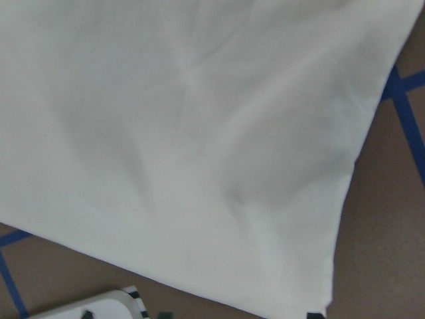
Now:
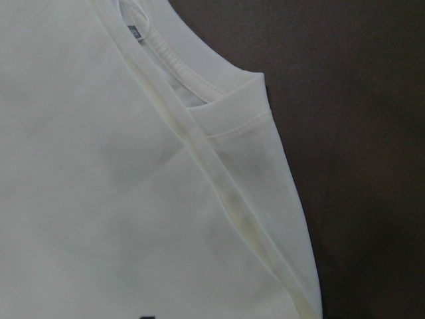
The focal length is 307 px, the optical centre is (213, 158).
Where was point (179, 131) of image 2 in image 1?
out of view
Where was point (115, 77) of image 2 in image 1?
out of view
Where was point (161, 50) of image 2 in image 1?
out of view
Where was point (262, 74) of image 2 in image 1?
out of view
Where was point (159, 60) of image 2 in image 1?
out of view
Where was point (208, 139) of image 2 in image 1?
out of view
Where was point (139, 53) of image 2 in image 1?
out of view
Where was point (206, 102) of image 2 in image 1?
out of view
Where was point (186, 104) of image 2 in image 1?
out of view
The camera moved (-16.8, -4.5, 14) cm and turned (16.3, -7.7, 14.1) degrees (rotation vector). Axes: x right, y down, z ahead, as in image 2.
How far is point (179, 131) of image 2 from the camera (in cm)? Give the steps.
Match in image 1: out of view, so can't triangulate
Depth by eye ≈ 18.8 cm
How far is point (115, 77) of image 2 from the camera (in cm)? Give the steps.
Match in image 1: out of view, so can't triangulate
Depth by eye ≈ 20.8 cm
